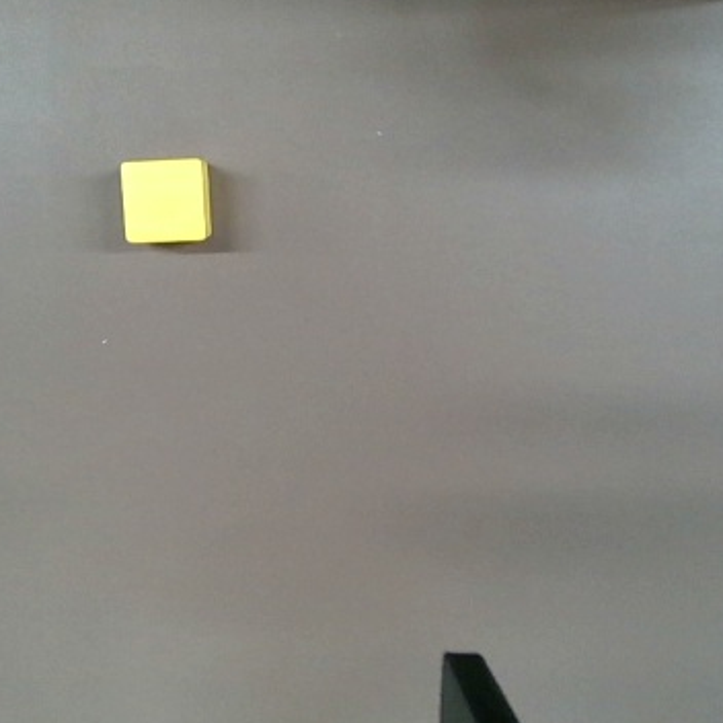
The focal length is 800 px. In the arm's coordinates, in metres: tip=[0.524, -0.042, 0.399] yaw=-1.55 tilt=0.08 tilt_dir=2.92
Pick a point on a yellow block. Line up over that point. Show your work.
Yellow block: at (165, 194)
Where the gripper would land: (257, 358)
Offset right in the image ≈ -0.054 m
Offset up in the image ≈ 0.111 m
Image right, in the arm's axes = (cos(yaw), sin(yaw)) = (cos(-1.55), sin(-1.55)) = (0.021, -1.000)
Image up, in the arm's axes = (-sin(yaw), cos(yaw)) = (1.000, 0.021)
Move = offset right * image right + offset up * image up = -0.054 * (0.021, -1.000) + 0.111 * (1.000, 0.021) = (0.110, 0.056) m
Goal = tip + move = (0.524, -0.042) + (0.110, 0.056) = (0.634, 0.014) m
Length of the move = sqrt(0.110^2 + 0.056^2) = 0.123 m
Lined up before the move (within 0.02 m)? 0.123 >= 0.02, so no
